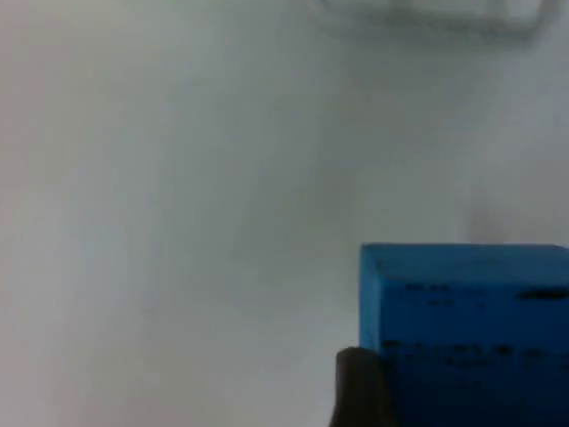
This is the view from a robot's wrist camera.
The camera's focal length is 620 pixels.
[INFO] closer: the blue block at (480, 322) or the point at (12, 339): blue block at (480, 322)
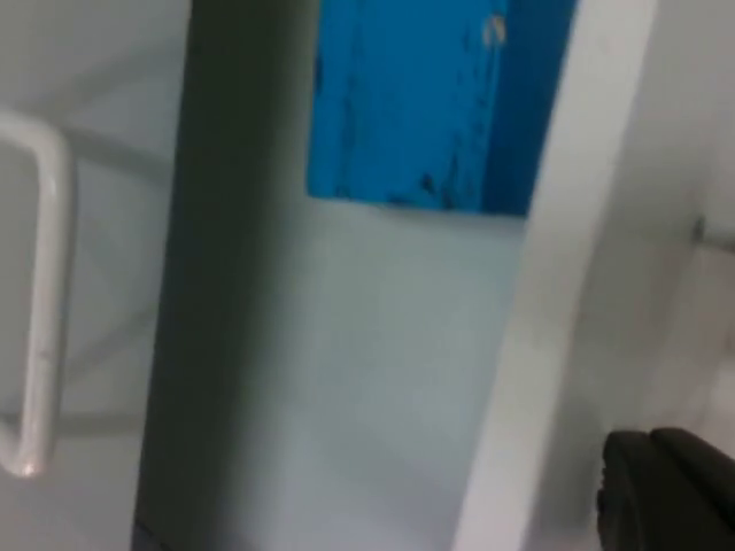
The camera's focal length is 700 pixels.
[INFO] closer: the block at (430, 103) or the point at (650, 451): point at (650, 451)
